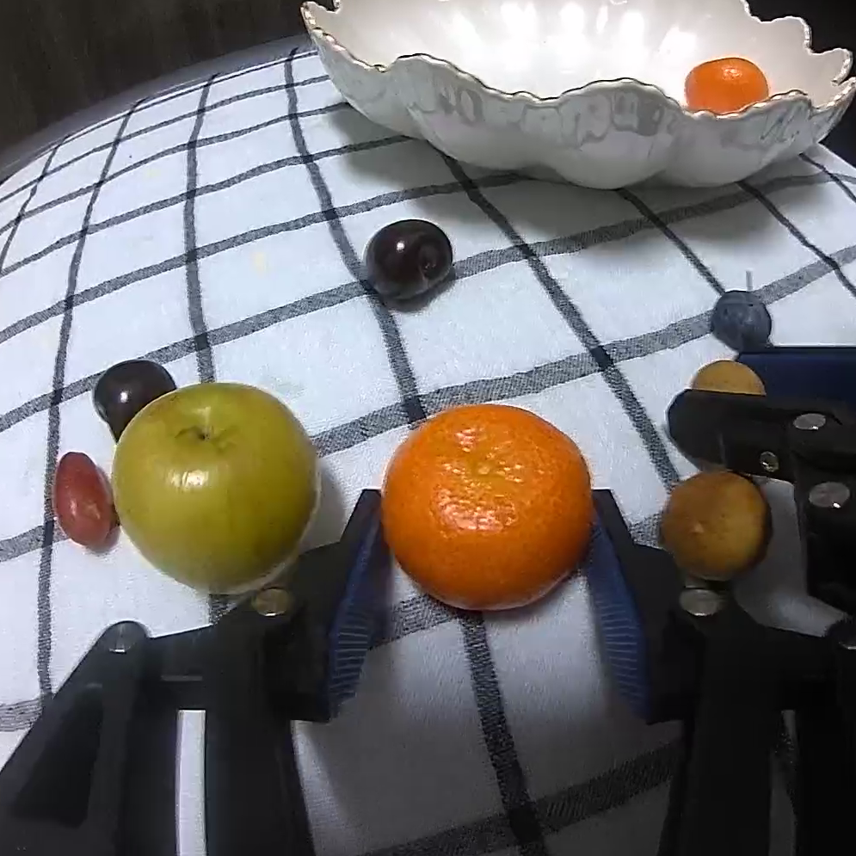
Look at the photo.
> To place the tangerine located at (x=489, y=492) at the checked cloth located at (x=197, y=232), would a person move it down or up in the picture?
up
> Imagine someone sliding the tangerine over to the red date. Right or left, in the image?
left
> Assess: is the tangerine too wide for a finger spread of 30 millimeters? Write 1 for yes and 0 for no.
1
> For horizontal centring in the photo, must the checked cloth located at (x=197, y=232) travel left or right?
right
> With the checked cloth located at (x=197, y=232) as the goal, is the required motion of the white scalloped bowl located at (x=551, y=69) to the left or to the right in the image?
left
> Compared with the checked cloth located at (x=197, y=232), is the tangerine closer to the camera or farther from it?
closer
